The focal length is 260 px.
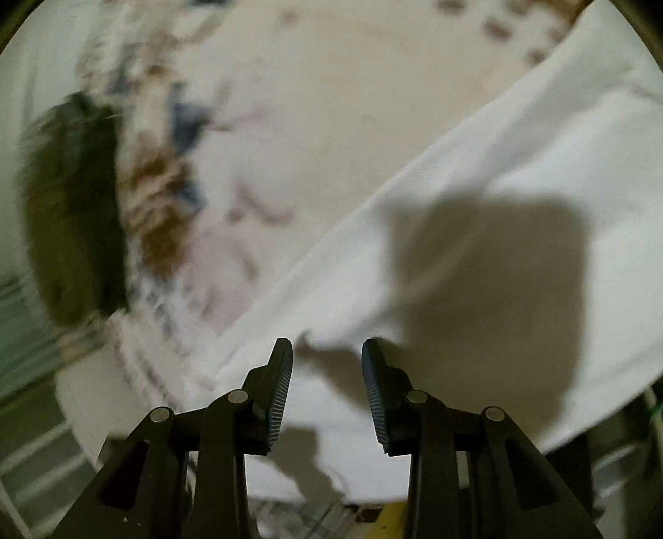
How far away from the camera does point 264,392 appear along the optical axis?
8.2cm

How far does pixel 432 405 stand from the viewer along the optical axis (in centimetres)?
7.0

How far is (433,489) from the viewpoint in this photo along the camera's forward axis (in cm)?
4.0

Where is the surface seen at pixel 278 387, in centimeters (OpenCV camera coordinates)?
(-2.0, 4.4, 9.1)

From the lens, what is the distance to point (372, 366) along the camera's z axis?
98 mm

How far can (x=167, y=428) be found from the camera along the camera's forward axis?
57 mm

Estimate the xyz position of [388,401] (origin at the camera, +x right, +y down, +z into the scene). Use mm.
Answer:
(18, 42, 75)

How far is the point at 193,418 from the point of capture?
67mm

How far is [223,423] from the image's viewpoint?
0.062 m

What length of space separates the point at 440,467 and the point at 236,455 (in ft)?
0.171

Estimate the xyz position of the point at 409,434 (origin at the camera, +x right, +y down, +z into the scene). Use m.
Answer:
(0.023, 0.049, 0.065)

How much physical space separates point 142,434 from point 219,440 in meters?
0.027

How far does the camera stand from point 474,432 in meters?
0.061

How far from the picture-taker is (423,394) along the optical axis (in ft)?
0.246
